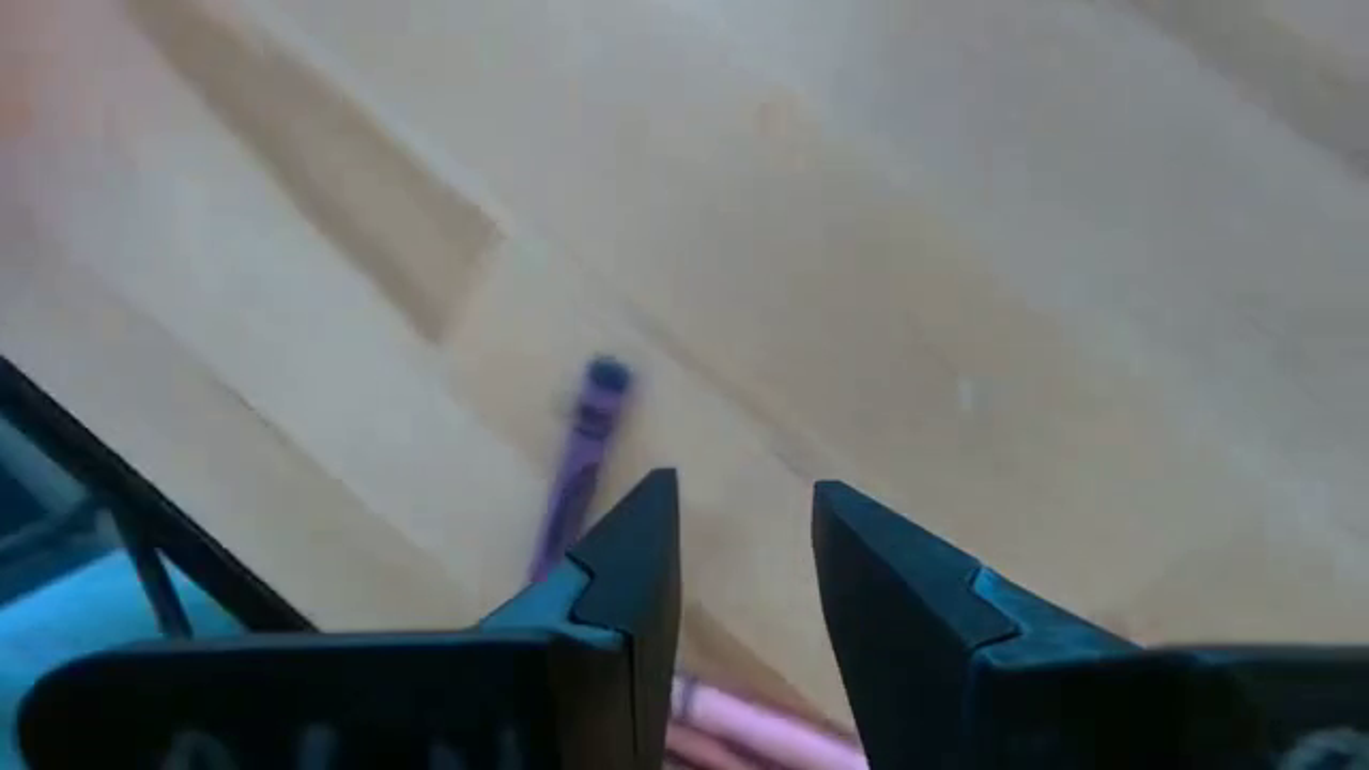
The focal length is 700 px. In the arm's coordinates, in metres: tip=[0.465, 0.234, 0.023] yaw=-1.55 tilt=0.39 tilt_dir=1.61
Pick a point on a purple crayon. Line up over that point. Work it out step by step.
Purple crayon: pixel (602, 398)
Where the gripper would land: (799, 447)
Offset right in the picture ≈ -0.040 m
Offset up in the picture ≈ 0.005 m
Picture right, in the arm's axes = (cos(yaw), sin(yaw)) = (cos(-1.55), sin(-1.55)) = (0.021, -1.000)
Picture up, in the arm's axes = (-sin(yaw), cos(yaw)) = (1.000, 0.021)
Move = offset right × picture right + offset up × picture up = -0.040 × (0.021, -1.000) + 0.005 × (1.000, 0.021) = (0.004, 0.040) m
New position = tip + move = (0.465, 0.234) + (0.004, 0.040) = (0.469, 0.274) m
Length of the move = √(0.004² + 0.040²) = 0.040 m
Already lined up (within 0.02 m)? 0.040 ≥ 0.02, so no
